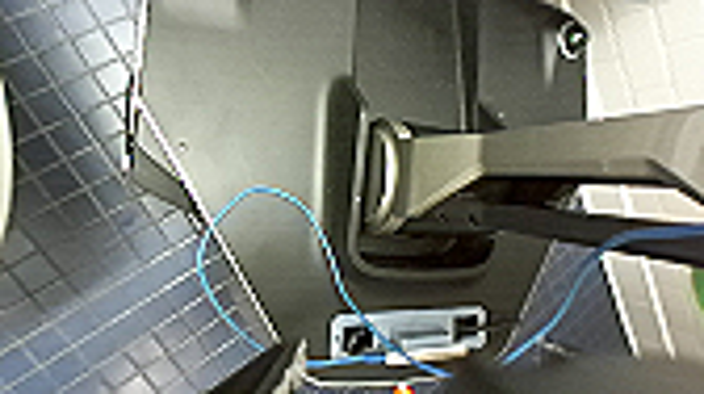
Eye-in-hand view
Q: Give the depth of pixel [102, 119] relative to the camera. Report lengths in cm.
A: 60.9
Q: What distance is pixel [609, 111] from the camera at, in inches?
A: 34.4
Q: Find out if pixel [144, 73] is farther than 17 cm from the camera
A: yes
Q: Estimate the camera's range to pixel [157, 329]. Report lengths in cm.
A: 65.7
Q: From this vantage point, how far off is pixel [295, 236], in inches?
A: 16.5
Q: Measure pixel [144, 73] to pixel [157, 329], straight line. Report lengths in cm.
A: 46.6
